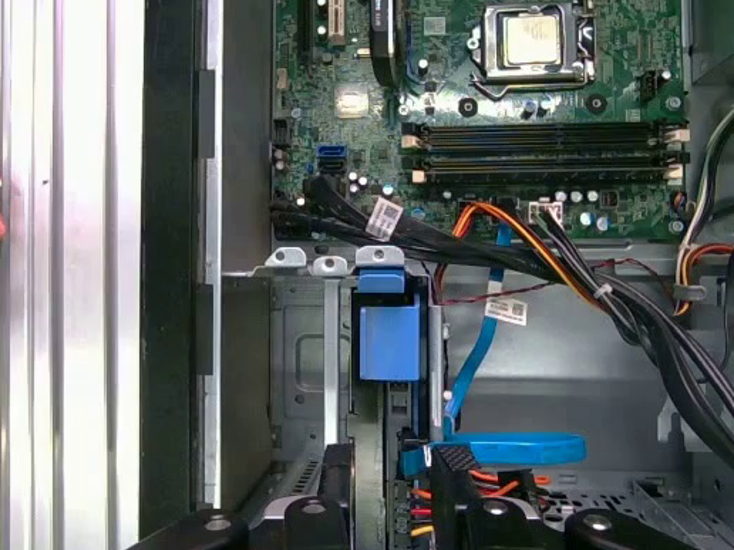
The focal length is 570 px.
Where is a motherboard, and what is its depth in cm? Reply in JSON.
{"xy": [472, 51], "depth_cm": 34.2}
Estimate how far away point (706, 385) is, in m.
0.253
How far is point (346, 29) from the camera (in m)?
0.349
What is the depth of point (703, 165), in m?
0.330
